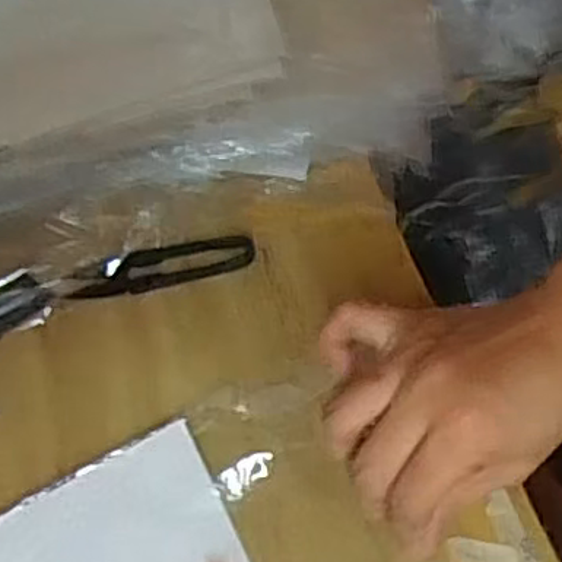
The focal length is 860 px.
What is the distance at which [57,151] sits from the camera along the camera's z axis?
0.475 m

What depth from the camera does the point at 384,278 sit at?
1.452 feet

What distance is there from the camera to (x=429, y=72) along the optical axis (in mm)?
481

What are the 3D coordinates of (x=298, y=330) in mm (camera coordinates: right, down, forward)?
(9, 24, 438)

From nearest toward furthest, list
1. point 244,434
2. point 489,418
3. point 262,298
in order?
1. point 489,418
2. point 244,434
3. point 262,298

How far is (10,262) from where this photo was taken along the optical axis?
1.631 ft

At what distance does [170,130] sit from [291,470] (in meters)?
0.187

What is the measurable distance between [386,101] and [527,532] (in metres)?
0.236

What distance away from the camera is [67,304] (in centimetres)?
46.9

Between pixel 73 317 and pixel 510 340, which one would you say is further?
pixel 73 317

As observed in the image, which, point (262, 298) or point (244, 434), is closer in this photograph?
point (244, 434)

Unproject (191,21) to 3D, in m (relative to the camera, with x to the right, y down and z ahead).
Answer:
(-0.050, -0.146, 0.476)

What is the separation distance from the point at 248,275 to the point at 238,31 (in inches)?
5.35

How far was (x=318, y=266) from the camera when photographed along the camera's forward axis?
0.451 m

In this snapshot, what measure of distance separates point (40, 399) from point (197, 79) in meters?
0.179

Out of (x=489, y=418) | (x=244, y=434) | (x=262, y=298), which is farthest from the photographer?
(x=262, y=298)

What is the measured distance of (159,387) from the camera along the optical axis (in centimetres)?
44.1

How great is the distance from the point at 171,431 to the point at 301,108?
0.176 m

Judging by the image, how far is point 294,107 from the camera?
45.6 centimetres

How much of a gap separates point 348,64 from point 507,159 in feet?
1.220

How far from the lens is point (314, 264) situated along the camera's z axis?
45.2 centimetres

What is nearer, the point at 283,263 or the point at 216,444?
the point at 216,444

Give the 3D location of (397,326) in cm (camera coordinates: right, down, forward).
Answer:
(4.4, 1.7, 32.6)
